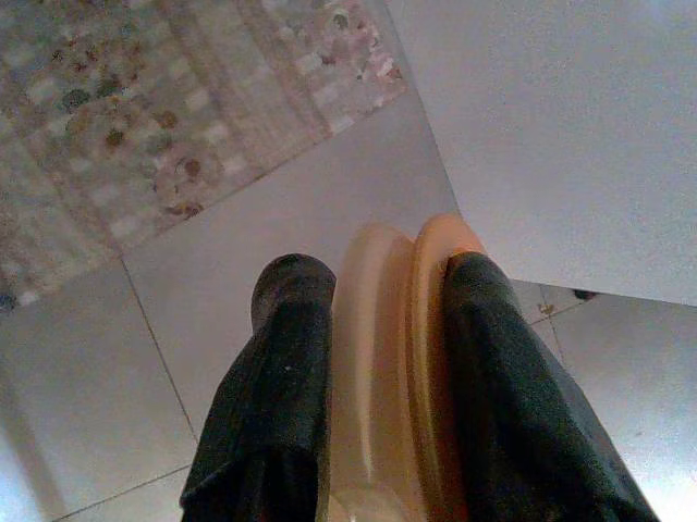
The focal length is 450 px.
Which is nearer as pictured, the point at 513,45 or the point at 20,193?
the point at 513,45

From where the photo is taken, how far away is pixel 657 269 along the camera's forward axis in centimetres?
34.2

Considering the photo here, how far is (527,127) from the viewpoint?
423 mm

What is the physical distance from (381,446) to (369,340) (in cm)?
1.6

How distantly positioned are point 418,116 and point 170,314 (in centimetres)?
46.4

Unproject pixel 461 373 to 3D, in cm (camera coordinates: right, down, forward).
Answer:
(1.7, 1.7, 6.8)

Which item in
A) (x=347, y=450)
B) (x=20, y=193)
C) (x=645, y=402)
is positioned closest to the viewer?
(x=347, y=450)

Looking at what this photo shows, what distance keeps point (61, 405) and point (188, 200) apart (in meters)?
0.346

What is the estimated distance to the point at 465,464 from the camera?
6.2cm

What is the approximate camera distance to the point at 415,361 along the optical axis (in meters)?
0.070

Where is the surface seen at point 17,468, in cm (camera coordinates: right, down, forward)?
(-47.4, 29.3, 62.6)

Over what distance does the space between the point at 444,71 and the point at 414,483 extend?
56.6 centimetres

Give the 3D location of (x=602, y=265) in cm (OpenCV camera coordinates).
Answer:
(22.9, 0.4, 40.0)

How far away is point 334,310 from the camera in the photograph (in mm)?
78

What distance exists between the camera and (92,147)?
0.606 meters

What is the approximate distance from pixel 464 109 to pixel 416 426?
530mm

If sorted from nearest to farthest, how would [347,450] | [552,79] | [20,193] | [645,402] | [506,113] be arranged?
[347,450] < [552,79] < [506,113] < [20,193] < [645,402]

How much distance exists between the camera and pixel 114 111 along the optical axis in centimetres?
60.6

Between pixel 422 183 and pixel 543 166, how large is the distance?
24.8 cm

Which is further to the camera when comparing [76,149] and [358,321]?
[76,149]

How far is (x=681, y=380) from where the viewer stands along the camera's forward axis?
72.4 cm

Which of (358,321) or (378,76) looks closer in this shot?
(358,321)

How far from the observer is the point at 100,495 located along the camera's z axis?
64.3cm
